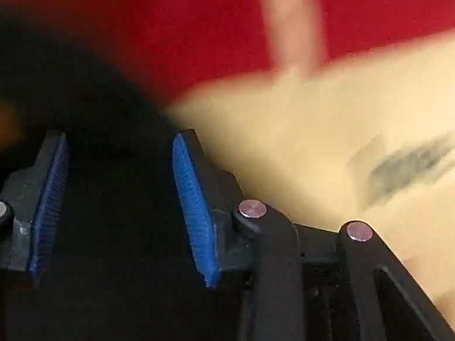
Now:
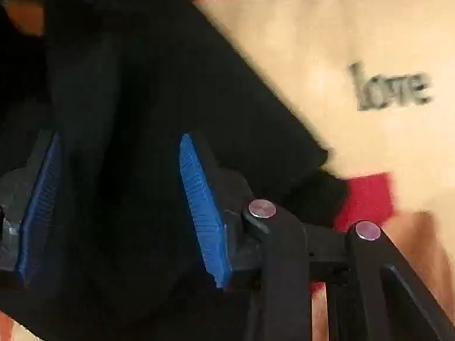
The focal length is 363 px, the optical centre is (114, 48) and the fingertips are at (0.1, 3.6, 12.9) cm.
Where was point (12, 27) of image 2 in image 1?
out of view
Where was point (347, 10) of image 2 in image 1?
[350, 81]
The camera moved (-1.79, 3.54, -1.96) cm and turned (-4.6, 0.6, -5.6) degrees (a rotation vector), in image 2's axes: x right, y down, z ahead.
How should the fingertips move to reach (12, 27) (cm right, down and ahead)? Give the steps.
Match in image 1: out of view, so can't triangulate
Estimated depth ≈ 17.0 cm
Right of the camera = (x - centre x) * depth / focal length = (12 - 114) * 17.0 / 363 = -4.8 cm
Down from the camera = (y - centre y) * depth / focal length = (27 - 48) * 17.0 / 363 = -1.0 cm
From the fingertips = (right, down, depth) - fingertips = (-4.8, -1.0, 17.0) - (0.1, 3.6, 12.9) = (-4.9, -4.6, 4.1) cm
Between the fingers? no
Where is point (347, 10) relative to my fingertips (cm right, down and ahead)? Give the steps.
Match in image 1: (350, 81)
Lens distortion: too large to triangulate
Estimated depth ≈ 16.9 cm
Right of the camera ≈ 12.8 cm
Down from the camera ≈ -2.1 cm
From the fingertips = (right, down, depth) - fingertips = (12.8, -2.1, 16.9) - (0.1, 3.6, 12.9) = (12.7, -5.7, 4.0) cm
Between the fingers? no
